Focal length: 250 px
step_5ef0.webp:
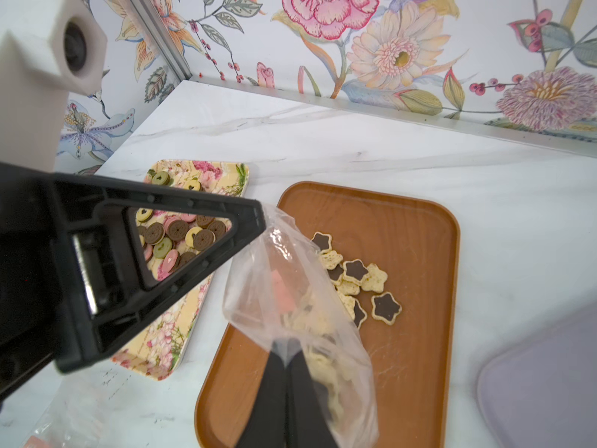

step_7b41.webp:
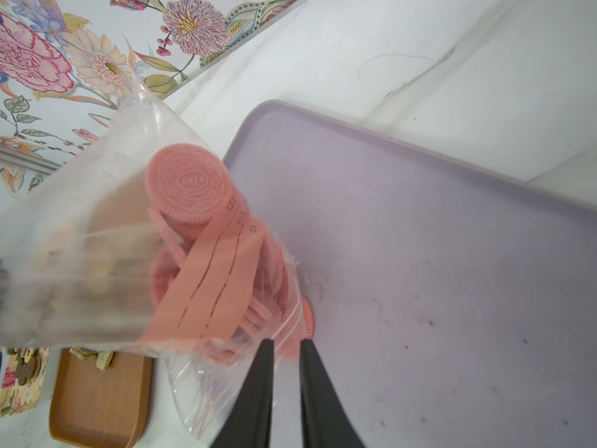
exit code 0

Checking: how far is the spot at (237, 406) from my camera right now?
0.066 m
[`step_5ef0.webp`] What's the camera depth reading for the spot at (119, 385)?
0.301 m
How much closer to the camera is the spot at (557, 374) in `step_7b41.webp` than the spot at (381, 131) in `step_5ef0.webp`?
0.279 m
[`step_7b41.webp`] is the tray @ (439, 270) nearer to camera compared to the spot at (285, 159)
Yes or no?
yes
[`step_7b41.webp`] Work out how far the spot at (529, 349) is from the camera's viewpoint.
0.118 m
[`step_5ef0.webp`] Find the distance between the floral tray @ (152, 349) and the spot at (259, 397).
0.314 m
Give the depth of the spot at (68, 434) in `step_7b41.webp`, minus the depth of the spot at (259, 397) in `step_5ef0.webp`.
0.235 m
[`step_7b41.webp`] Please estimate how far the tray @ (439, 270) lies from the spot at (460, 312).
0.021 m
